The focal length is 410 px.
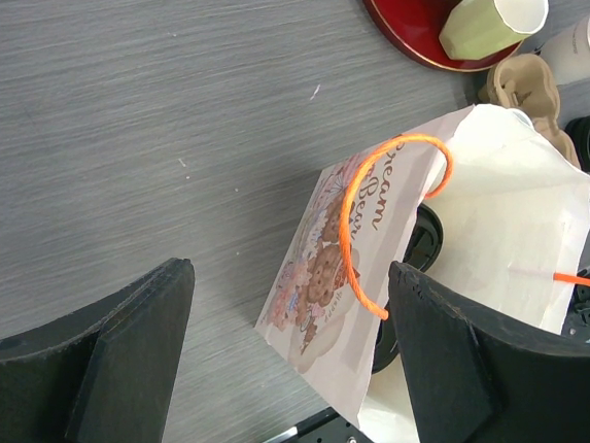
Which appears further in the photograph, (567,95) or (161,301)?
(567,95)

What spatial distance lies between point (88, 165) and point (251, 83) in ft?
0.667

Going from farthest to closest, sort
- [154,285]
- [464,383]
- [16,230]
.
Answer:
[16,230]
[154,285]
[464,383]

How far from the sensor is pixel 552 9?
63.5 centimetres

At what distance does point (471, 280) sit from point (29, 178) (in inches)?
17.00

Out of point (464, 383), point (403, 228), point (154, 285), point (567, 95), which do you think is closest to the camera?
point (464, 383)

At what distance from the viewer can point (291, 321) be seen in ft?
1.215

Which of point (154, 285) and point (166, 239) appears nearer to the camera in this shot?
point (154, 285)

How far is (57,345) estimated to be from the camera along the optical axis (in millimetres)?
70

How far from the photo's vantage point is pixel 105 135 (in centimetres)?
42.7

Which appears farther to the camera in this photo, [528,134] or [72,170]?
[72,170]

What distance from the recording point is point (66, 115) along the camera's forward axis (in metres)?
0.415

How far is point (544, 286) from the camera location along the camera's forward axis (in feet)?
0.916

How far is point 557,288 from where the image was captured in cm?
27.1

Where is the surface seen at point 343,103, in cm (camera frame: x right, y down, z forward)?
(6.2, -15.0, 51.4)

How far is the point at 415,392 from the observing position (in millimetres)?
115

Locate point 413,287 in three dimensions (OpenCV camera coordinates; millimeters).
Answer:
(34, 19, 116)

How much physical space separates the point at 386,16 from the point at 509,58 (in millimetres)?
173

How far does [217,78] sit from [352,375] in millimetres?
364

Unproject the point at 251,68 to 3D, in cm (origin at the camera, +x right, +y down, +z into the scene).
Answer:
(-5.1, -18.2, 47.9)

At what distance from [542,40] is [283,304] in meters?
0.583

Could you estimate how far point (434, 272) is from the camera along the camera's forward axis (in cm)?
39.3

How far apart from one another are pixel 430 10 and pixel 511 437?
1.990ft
